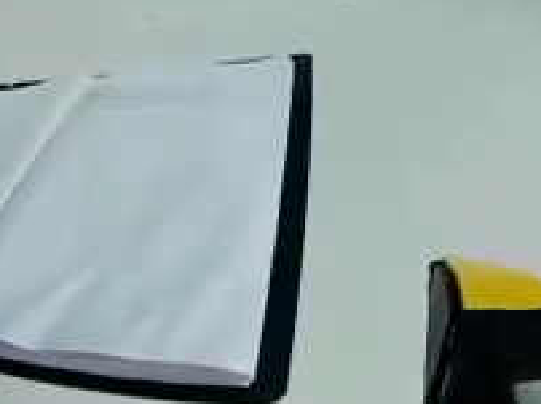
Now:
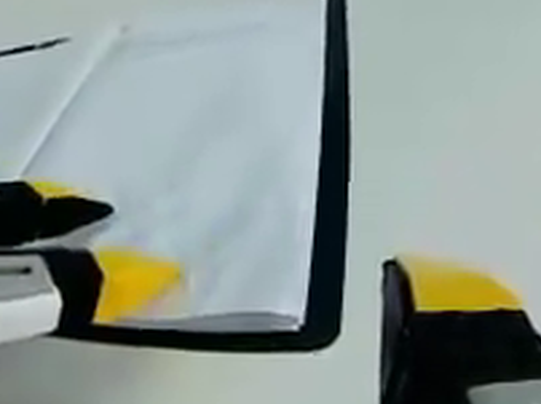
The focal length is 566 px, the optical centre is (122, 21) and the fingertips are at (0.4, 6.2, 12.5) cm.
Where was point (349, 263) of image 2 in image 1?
[300, 320]
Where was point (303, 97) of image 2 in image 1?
[265, 159]
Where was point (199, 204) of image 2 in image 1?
[161, 257]
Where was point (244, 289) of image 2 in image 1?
[200, 343]
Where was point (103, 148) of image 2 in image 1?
[73, 196]
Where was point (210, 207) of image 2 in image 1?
[170, 260]
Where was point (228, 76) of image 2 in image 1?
[195, 134]
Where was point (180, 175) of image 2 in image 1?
[144, 228]
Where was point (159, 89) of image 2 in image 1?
[128, 143]
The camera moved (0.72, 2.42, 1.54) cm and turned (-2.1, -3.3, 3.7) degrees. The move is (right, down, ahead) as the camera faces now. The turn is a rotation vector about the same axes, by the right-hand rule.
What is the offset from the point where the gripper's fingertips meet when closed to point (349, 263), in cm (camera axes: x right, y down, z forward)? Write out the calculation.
In image 1: (300, 320)
Lens distortion: too large to triangulate
Depth: about 21.7 cm
Right of the camera: about 9.9 cm
Down from the camera: about 10.6 cm
From the fingertips = (right, down, depth) - fingertips = (9.9, 10.6, 21.7) - (0.4, 6.2, 12.5) = (9.5, 4.4, 9.2) cm
Is that point where the fingertips would close? no
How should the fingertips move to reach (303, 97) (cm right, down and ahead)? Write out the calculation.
In image 1: (265, 159)
Lens distortion: too large to triangulate
Depth: about 32.1 cm
Right of the camera: about 10.8 cm
Down from the camera: about 4.5 cm
From the fingertips = (right, down, depth) - fingertips = (10.8, 4.5, 32.1) - (0.4, 6.2, 12.5) = (10.4, -1.7, 19.6) cm
Is that point where the fingertips would close? no
